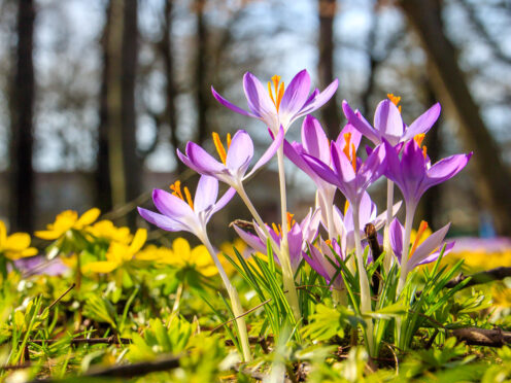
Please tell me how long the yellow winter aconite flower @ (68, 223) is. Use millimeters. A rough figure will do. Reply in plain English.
36 mm, roughly.

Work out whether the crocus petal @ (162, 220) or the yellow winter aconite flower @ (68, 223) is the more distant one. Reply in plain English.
The yellow winter aconite flower is deeper.

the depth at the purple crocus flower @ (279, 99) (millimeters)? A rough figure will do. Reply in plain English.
297 mm from the camera.

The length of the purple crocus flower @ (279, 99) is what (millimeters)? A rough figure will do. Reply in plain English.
Approximately 43 mm.

